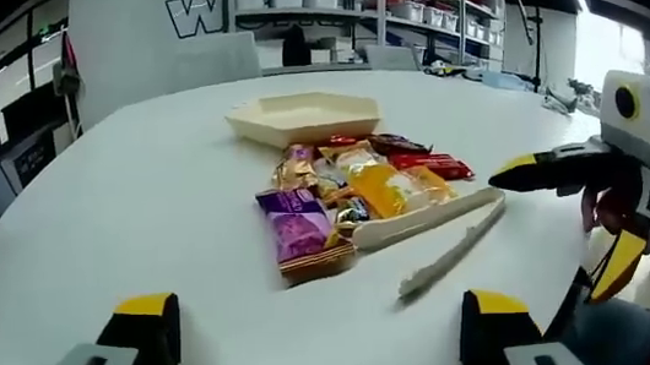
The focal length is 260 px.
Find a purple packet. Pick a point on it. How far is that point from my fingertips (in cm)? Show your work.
Where the fingertips would meet: at (313, 282), depth ≈ 12.4 cm
Purple packet: at (296, 213), depth ≈ 16.0 cm
Ahead = object depth - fingertip depth = 16.0 - 12.4 = 3.6 cm
Right of the fingertips ≈ -1.2 cm
Down from the fingertips ≈ -3.1 cm
Straight-line distance = sqrt(ahead^2 + right^2 + down^2) = sqrt(3.6^2 + (-1.2)^2 + (-3.1)^2) = 4.9 cm
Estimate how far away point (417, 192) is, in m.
0.181
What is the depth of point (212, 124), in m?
0.423
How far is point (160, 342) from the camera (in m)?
0.063
